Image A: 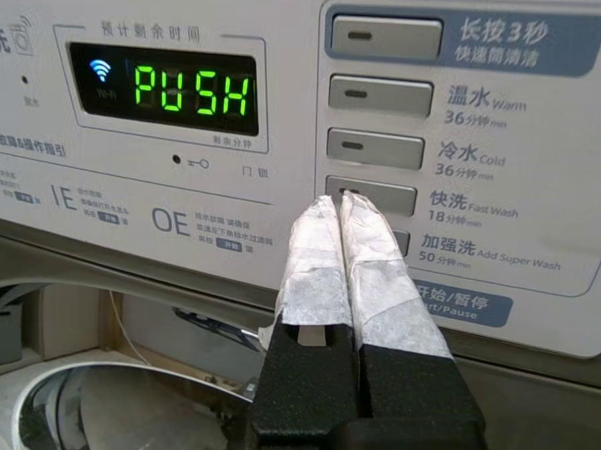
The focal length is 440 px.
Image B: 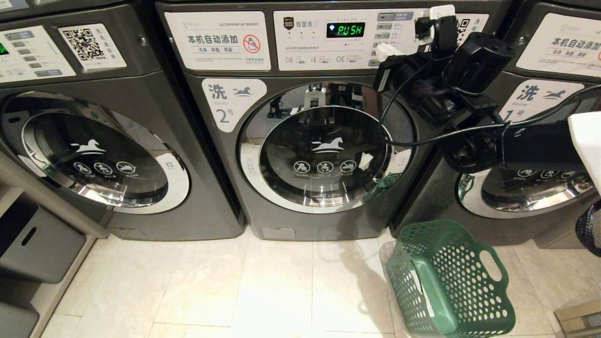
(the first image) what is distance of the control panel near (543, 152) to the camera 0.127m
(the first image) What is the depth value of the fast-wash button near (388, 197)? 0.151m
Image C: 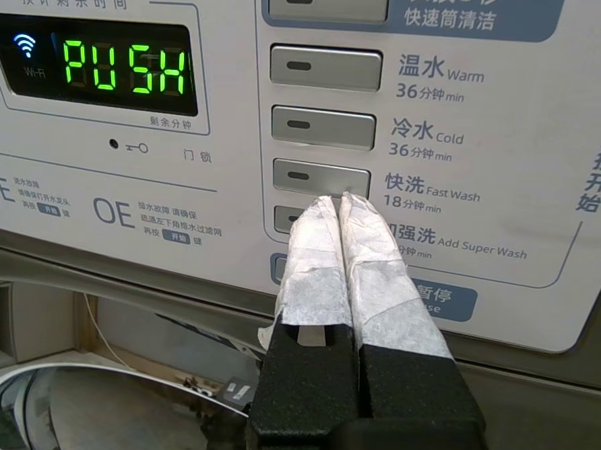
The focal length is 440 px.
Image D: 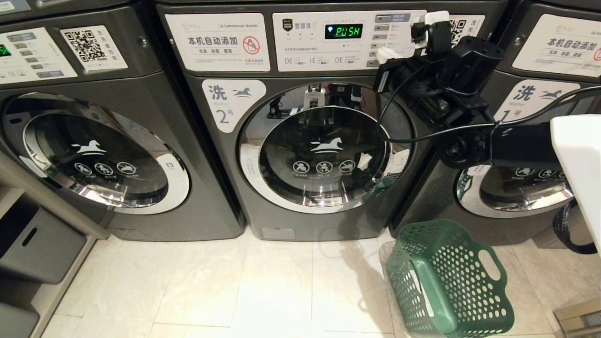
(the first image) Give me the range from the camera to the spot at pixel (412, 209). 0.150m
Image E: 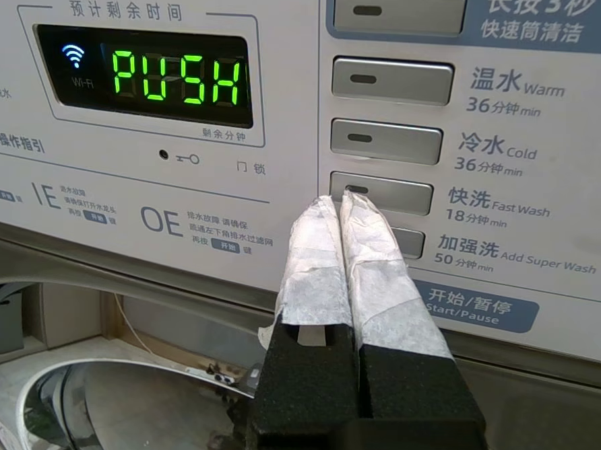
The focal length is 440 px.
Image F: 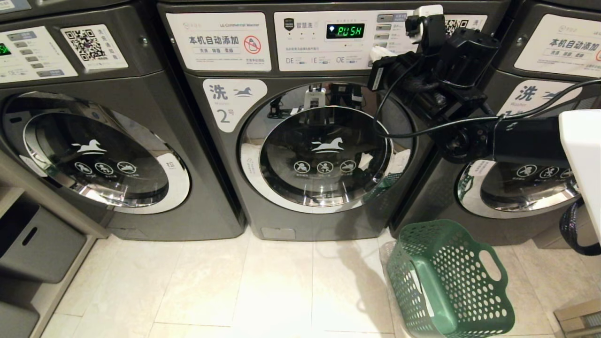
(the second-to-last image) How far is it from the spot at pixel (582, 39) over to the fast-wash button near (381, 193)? 0.066m
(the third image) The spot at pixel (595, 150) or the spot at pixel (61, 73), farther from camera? The spot at pixel (61, 73)
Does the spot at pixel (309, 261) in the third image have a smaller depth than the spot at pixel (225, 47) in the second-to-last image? Yes
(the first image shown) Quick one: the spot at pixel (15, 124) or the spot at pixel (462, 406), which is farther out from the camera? The spot at pixel (15, 124)
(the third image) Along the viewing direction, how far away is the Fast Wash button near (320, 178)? 0.151m
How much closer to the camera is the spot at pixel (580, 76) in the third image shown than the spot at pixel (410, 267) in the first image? 0.042m
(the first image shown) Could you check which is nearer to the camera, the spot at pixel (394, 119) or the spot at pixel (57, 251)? The spot at pixel (394, 119)
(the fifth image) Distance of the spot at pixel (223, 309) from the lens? 0.182m
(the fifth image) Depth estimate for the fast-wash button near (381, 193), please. 0.140m
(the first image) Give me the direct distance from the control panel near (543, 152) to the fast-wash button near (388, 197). 0.049m
